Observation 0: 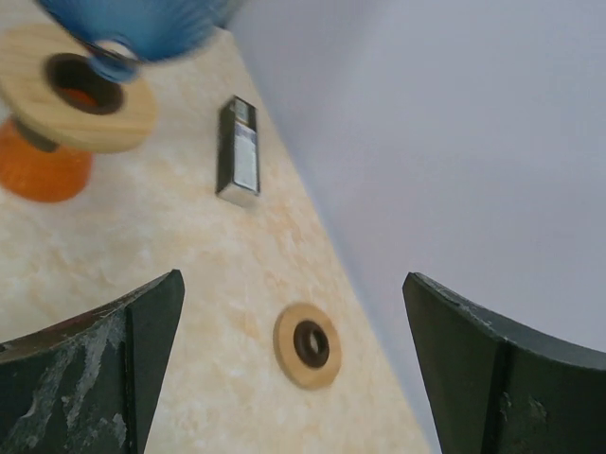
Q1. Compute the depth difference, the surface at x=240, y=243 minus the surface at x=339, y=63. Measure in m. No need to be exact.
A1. -0.11 meters.

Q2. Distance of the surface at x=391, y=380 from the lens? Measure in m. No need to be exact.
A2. 0.63 meters.

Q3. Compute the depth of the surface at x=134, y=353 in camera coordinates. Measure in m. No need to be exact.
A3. 0.10 meters.

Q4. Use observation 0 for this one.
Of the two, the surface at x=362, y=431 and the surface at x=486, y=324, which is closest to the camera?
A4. The surface at x=486, y=324.

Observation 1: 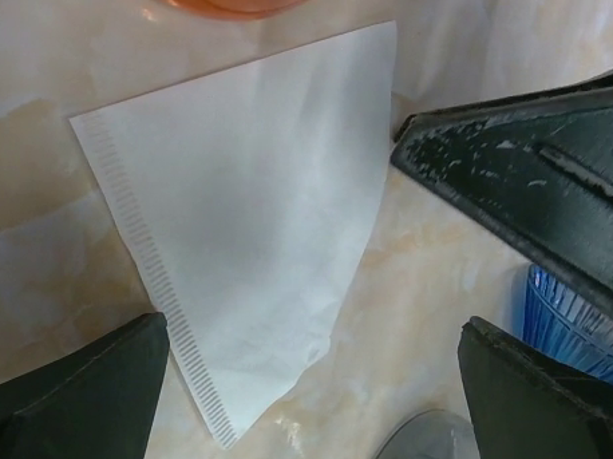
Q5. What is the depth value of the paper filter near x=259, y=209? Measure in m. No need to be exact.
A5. 0.17 meters.

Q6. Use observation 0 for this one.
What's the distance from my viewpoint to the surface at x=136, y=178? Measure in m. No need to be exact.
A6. 0.46 meters.

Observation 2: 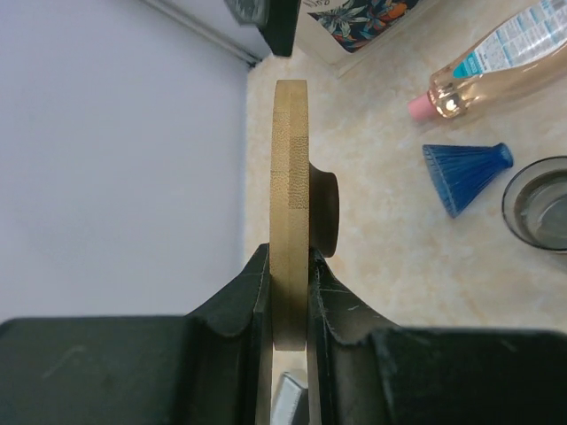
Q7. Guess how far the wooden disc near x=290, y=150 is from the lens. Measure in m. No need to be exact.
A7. 0.11 meters.

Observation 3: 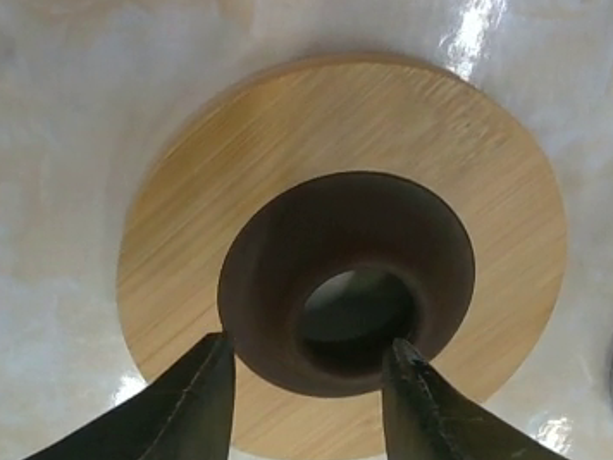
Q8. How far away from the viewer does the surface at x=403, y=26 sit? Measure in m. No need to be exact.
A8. 0.16 meters.

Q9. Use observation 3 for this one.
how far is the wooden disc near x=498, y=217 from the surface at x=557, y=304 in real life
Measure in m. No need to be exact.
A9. 0.05 meters.

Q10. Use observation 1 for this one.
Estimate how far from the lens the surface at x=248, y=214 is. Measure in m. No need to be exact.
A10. 0.17 meters.

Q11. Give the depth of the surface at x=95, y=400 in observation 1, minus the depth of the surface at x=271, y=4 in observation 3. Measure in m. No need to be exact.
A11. -0.05 meters.

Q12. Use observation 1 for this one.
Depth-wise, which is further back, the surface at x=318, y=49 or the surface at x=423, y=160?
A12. The surface at x=318, y=49.

